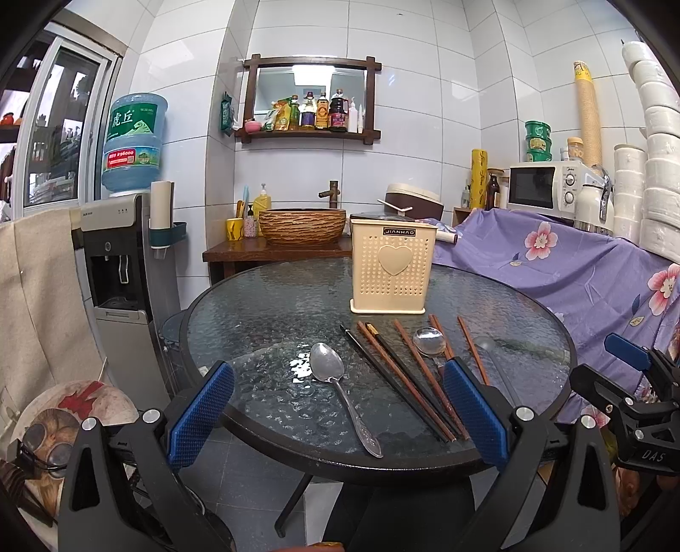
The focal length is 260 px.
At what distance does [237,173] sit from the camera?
1257 millimetres

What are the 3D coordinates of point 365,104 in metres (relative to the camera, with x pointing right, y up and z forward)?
(0.142, 0.999, 1.183)

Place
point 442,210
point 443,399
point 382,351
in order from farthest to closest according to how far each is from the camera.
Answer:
point 442,210
point 382,351
point 443,399

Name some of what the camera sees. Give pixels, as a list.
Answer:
- glass table [255, 306]

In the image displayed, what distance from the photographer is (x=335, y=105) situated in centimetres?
110.5

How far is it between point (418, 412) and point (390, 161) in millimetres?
1393

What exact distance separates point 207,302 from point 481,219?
4.091 feet

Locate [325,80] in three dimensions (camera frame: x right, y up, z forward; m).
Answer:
(-0.080, 1.161, 1.141)

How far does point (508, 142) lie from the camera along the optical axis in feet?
3.494

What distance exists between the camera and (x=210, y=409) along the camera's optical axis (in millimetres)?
82

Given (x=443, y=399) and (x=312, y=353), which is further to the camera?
(x=312, y=353)

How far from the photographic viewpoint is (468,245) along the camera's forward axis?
94.5cm

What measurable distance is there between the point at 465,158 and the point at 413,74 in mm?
625

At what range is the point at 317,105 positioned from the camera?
3.676 feet

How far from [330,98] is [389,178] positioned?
563 millimetres

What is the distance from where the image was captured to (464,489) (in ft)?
0.650

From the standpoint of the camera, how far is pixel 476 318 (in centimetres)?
43.5

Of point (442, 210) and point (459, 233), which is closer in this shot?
point (459, 233)
